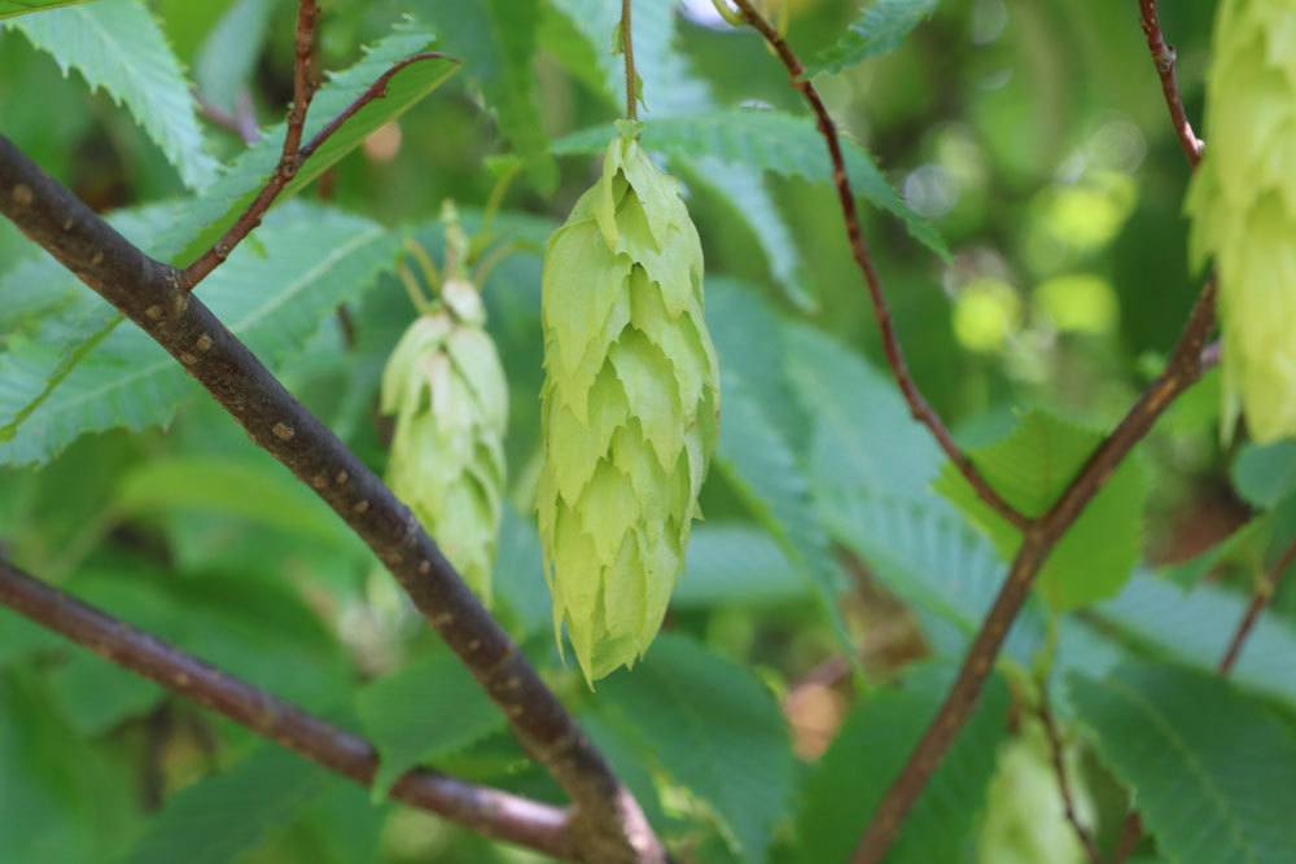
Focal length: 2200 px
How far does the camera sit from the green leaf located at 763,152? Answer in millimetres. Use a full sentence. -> The distance between the lens and the green leaf located at 763,152 is 232 mm.
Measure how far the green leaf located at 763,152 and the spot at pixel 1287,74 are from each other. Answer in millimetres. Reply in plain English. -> Straight-line distance, the green leaf located at 763,152 to the spot at pixel 1287,74: 81 mm.
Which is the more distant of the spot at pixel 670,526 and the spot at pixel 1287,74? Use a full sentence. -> Of the spot at pixel 670,526 and the spot at pixel 1287,74, the camera is farther from the spot at pixel 670,526.
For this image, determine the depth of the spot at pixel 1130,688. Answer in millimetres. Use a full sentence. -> The spot at pixel 1130,688 appears at a camera distance of 259 mm.
